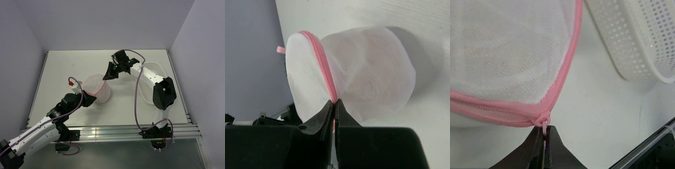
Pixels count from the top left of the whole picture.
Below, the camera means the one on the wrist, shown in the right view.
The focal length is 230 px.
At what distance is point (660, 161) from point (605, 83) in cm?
21.1

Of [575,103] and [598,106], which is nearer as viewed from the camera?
[575,103]

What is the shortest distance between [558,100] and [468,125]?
149 millimetres

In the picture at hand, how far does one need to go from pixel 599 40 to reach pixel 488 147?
309mm

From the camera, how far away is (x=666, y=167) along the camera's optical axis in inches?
18.97

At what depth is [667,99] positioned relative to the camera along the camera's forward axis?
63.6cm

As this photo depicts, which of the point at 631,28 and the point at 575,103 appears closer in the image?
the point at 575,103

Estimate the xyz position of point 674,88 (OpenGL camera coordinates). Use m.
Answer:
(0.325, -0.014, -0.683)

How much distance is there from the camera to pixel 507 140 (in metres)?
0.293

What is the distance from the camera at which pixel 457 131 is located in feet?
0.836

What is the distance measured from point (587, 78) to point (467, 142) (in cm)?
24.0

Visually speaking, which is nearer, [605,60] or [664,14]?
[605,60]

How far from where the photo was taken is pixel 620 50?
459 millimetres

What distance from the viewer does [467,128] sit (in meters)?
0.263

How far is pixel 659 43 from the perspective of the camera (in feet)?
1.990

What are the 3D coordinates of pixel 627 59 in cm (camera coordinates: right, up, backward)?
(12.4, 4.7, -45.7)

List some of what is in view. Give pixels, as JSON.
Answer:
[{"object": "bag", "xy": [473, 28]}]

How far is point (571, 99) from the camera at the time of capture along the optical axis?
0.389 meters
